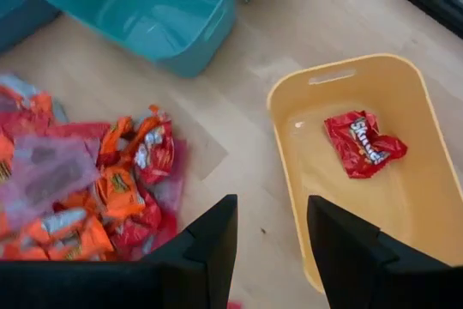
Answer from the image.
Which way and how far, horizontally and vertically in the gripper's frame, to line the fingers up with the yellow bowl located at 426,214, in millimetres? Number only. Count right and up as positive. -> [166, -94]
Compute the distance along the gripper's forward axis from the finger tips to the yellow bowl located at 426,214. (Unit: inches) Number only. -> 6
